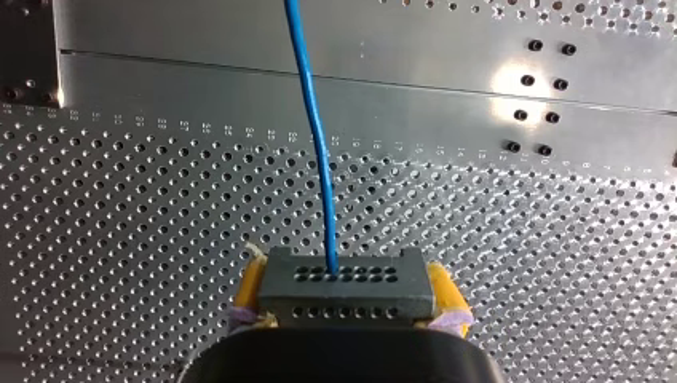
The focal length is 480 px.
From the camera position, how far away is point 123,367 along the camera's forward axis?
523mm

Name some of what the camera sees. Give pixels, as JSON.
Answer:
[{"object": "cable", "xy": [315, 126]}]

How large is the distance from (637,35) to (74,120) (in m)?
0.51

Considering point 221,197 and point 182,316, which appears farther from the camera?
point 182,316

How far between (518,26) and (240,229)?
315 mm

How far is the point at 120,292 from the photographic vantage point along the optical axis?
495mm

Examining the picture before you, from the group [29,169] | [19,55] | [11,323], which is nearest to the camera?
[19,55]

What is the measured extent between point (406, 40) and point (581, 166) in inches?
8.09

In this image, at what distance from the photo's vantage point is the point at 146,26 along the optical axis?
416 millimetres

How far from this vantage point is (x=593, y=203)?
46.9 centimetres

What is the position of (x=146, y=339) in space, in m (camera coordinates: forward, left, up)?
(0.513, 0.206, -0.143)

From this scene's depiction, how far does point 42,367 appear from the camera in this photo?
0.52 meters

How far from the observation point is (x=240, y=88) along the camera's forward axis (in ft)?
1.42

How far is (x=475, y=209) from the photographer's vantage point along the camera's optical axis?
1.544ft

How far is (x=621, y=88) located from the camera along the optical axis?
17.14 inches

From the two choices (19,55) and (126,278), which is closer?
(19,55)

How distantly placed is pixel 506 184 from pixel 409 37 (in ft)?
0.55

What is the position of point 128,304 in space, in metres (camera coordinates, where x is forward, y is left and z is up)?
(0.499, 0.219, -0.103)
